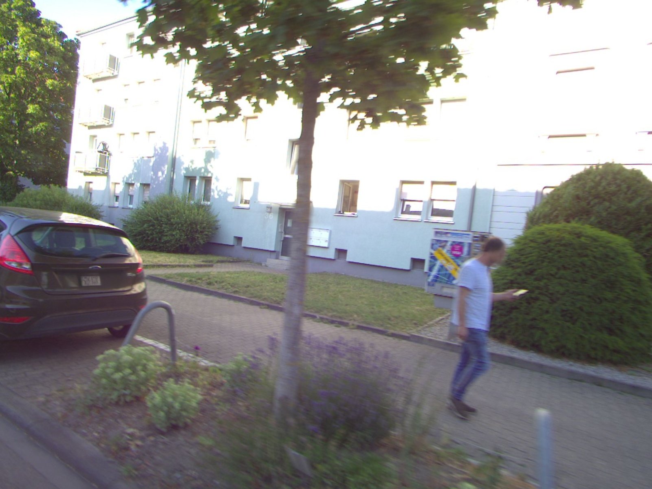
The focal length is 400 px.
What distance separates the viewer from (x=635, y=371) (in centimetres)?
583

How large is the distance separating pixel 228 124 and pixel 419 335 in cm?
480

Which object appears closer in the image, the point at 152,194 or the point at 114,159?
the point at 152,194

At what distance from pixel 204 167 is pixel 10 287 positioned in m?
16.9

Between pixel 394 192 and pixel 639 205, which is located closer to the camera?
pixel 639 205

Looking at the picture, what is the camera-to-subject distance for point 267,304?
324 inches

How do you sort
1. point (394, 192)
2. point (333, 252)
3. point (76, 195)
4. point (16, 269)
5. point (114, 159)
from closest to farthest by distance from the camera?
point (16, 269)
point (394, 192)
point (333, 252)
point (114, 159)
point (76, 195)

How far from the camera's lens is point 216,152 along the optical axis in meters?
19.4

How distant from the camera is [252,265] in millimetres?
17115

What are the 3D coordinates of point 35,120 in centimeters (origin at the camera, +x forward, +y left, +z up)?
(2547, 1845, 753)

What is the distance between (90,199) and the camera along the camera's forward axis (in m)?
24.9

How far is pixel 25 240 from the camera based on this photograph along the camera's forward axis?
386 centimetres

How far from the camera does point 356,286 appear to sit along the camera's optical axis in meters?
12.0

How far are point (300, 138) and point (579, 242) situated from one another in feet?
18.3

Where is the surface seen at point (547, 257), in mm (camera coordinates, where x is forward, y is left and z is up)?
(6542, -3572, -205)

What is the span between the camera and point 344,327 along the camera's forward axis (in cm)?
722

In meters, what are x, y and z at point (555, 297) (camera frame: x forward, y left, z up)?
(6.31, -3.58, -0.80)

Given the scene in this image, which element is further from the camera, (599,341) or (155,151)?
(155,151)

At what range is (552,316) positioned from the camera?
6132 millimetres

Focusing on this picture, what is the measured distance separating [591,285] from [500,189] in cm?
746

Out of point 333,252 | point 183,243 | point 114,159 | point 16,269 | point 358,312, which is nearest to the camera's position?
point 16,269

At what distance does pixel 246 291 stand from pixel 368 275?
695cm

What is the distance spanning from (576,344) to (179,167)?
760 inches
